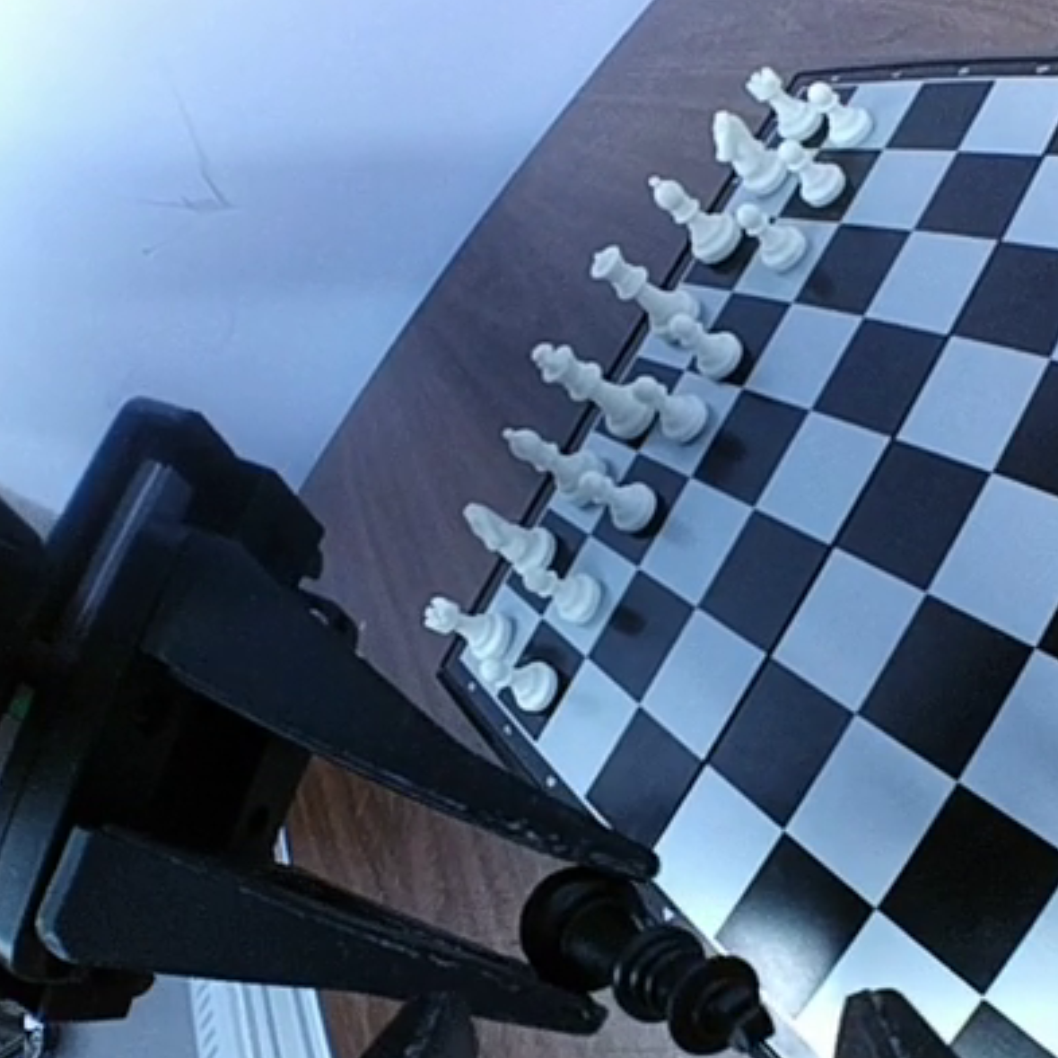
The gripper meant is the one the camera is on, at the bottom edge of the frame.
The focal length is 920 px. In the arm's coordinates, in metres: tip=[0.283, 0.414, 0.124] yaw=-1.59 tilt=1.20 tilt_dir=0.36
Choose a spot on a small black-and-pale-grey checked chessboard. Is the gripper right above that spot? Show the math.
Small black-and-pale-grey checked chessboard: pixel (1000, 682)
Spot straight below the gripper: (691, 1046)
Error right in the picture ≈ 0.016 m
Error up in the picture ≈ 0.072 m
Picture right, in the arm's axes = (cos(yaw), sin(yaw)) = (cos(-1.59), sin(-1.59)) = (-0.019, -1.000)
Picture up, in the arm's axes = (-sin(yaw), cos(yaw)) = (1.000, -0.019)
Move = error right · picture right + error up · picture up = 0.016 · (-0.019, -1.000) + 0.072 · (1.000, -0.019) = (0.072, -0.017) m
New position = tip + move = (0.283, 0.414) + (0.072, -0.017) = (0.355, 0.397) m
Distance to move = √(0.072² + (-0.017)²) = 0.074 m
Lined up (within 0.02 m)? 0.074 ≥ 0.02, so no
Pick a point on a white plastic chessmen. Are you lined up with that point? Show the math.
White plastic chessmen: pixel (714, 235)
Spot straight below the gripper: (691, 1046)
Error right in the picture ≈ -0.033 m, ignoring height (the point only appears right of the landing spot because of the viewpoint)
Error up in the picture ≈ 0.260 m
Picture right, in the arm's axes = (cos(yaw), sin(yaw)) = (cos(-1.59), sin(-1.59)) = (-0.019, -1.000)
Picture up, in the arm's axes = (-sin(yaw), cos(yaw)) = (1.000, -0.019)
Move = error right · picture right + error up · picture up = -0.033 · (-0.019, -1.000) + 0.260 · (1.000, -0.019) = (0.261, 0.028) m
New position = tip + move = (0.283, 0.414) + (0.261, 0.028) = (0.544, 0.442) m
Distance to move = √(0.261² + 0.028²) = 0.262 m
Lined up (within 0.02 m)? 0.262 ≥ 0.02, so no
